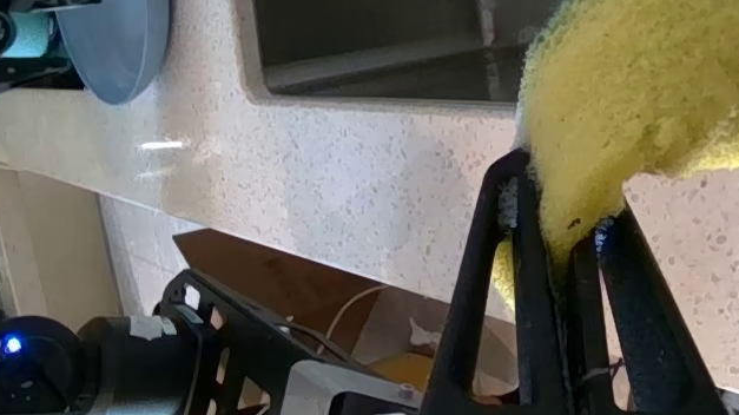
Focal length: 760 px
### Tell me how far into the scene the point at (x=414, y=61) sits, measured from the camera.
[1] 58 centimeters
[2] 84 centimeters
[1] 58 centimeters

### Report the depth value at the point at (x=337, y=147).
[1] 79 centimeters
[2] 44 centimeters
[2] 44 centimeters

### In three-dimensional space, how far apart are the point at (x=337, y=147) and the point at (x=447, y=17)?
[1] 22 centimeters
[2] 12 centimeters
[3] 40 centimeters
[1] 22 centimeters

### Would the point at (x=469, y=152) be farther from the viewpoint than the point at (x=305, y=96)?
[1] No
[2] Yes
[1] No

